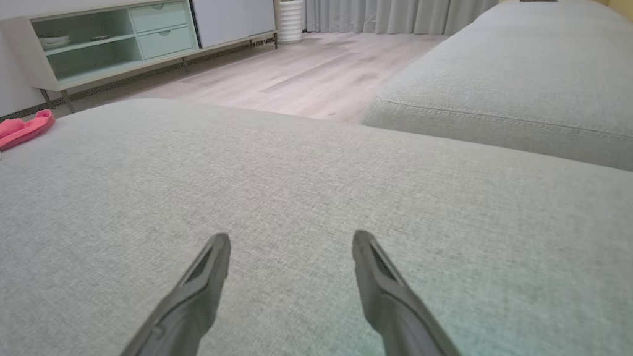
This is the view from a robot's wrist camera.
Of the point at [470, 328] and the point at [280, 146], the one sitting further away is the point at [280, 146].
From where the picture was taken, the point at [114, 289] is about 128 mm away.
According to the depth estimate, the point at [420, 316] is 72 mm from the camera.
